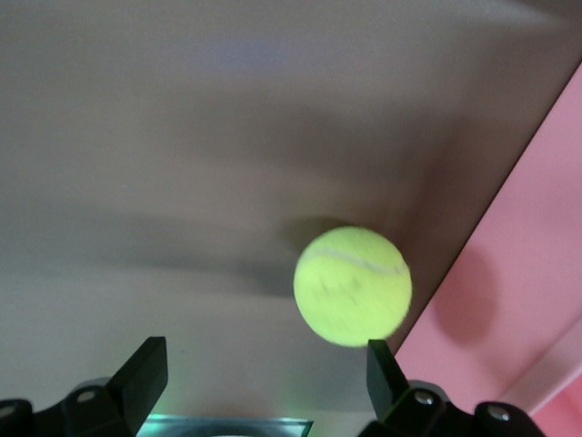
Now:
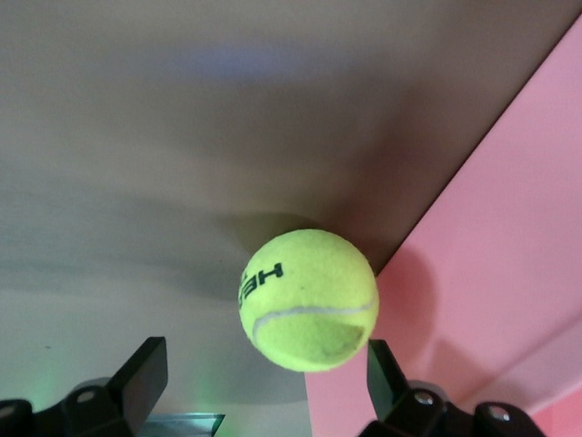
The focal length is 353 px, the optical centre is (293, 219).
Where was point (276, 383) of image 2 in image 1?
[357, 390]
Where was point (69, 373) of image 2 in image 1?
[191, 375]
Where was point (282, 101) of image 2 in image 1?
[351, 150]
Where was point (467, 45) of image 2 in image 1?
[490, 92]
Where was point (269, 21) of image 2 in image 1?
[340, 99]
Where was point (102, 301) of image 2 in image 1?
[220, 312]
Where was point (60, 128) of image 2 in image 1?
[203, 185]
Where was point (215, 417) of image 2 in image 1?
[303, 424]
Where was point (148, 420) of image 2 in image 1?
[248, 424]
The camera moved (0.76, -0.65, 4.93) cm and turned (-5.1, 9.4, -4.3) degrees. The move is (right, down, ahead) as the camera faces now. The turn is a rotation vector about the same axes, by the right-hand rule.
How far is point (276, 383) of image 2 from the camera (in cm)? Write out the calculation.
Same point in image 1: (357, 390)
Lens distortion: small
Without the rotation = (357, 390) rotated by (5.1, -9.4, 4.3) degrees = (286, 353)
Parallax in y = 353 - 383 = -30 px
Pixels from centre = 353 - 219 = 134 px
Depth = (focal length * move down - pixels from centre * move ahead) / parallax = (353 * (-0.65) - 134 * 4.93) / (-30) = (-229.45 - 660.62) / (-30) = -890.07 / (-30) = 29.7 cm
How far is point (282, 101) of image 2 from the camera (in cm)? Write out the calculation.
Same point in image 1: (351, 150)
Lens distortion: small
Without the rotation = (351, 150) rotated by (5.1, -9.4, 4.3) degrees = (299, 120)
Parallax in y = 120 - 101 = 19 px
Pixels from centre = 120 - 219 = -99 px
Depth = (focal length * move down - pixels from centre * move ahead) / parallax = (353 * (-0.65) - (-99) * 4.93) / 19 = (-229.45 - (-488.07)) / 19 = 258.62 / 19 = 13.6 cm
